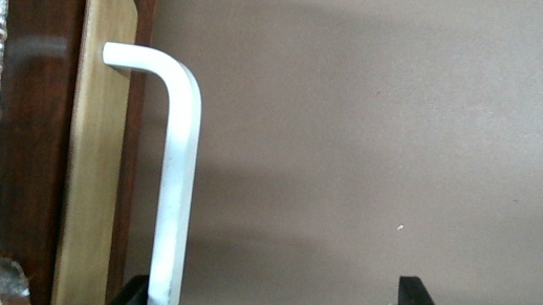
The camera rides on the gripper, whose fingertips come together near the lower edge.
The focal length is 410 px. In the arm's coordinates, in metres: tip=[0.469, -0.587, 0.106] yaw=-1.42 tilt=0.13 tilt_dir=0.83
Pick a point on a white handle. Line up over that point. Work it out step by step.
White handle: pixel (175, 203)
Where the gripper would land: (303, 237)
Gap right in the picture ≈ -0.027 m
Gap up in the picture ≈ 0.044 m
Picture right, in the arm's axes = (cos(yaw), sin(yaw)) = (cos(-1.42), sin(-1.42)) = (0.150, -0.989)
Picture up, in the arm's axes = (-sin(yaw), cos(yaw)) = (0.989, 0.150)
Move = gap right × picture right + gap up × picture up = -0.027 × (0.150, -0.989) + 0.044 × (0.989, 0.150) = (0.039, 0.033) m
Target = tip + move = (0.469, -0.587) + (0.039, 0.033) = (0.508, -0.554) m
Length of the move = √(0.039² + 0.033²) = 0.051 m
Lined up already (within 0.02 m)? 0.051 ≥ 0.02, so no
